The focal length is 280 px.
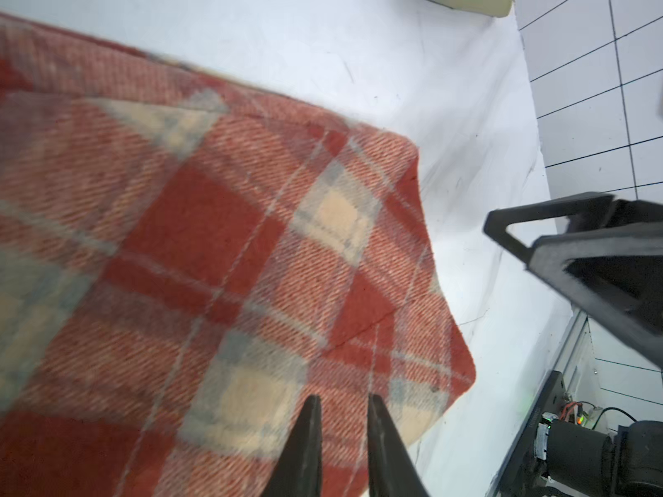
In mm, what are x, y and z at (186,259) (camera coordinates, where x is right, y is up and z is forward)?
(-62, -4, 121)

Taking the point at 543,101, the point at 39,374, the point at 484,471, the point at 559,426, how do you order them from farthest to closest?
the point at 543,101 → the point at 559,426 → the point at 484,471 → the point at 39,374

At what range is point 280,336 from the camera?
0.140 metres

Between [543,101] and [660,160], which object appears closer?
[660,160]

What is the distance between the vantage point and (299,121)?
15.9cm

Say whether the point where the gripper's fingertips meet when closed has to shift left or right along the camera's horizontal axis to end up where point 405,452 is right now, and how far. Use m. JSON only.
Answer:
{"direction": "right", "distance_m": 0.018}

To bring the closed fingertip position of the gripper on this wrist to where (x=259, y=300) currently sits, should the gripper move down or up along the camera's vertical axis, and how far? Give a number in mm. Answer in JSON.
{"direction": "up", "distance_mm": 28}

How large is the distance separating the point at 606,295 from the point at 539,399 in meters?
0.290

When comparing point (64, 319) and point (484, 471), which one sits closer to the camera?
point (64, 319)

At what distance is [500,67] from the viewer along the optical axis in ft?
1.096

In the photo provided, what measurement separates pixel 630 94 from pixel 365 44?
0.433 metres

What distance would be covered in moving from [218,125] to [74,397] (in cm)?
11.3

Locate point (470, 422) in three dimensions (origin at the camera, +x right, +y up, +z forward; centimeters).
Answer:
(12.8, -15.0, 25.4)

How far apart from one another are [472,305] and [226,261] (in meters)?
0.233

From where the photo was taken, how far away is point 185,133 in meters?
0.125

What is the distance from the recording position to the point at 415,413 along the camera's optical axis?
0.175 metres

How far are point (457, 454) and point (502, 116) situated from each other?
34.1 centimetres

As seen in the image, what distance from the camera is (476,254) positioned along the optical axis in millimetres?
276

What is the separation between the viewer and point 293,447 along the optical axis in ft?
0.231

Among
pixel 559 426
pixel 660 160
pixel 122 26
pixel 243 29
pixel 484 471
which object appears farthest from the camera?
pixel 660 160

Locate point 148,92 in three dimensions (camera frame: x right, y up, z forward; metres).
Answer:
(-0.077, 0.062, 0.120)

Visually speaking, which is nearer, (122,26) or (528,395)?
(122,26)

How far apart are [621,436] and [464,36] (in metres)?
0.422

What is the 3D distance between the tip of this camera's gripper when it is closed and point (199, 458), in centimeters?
6.8

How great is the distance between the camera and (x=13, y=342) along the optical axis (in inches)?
3.60

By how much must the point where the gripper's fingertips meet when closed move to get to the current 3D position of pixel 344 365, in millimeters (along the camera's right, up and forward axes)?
(6, -10, 63)

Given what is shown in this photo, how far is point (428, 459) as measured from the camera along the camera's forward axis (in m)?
0.216
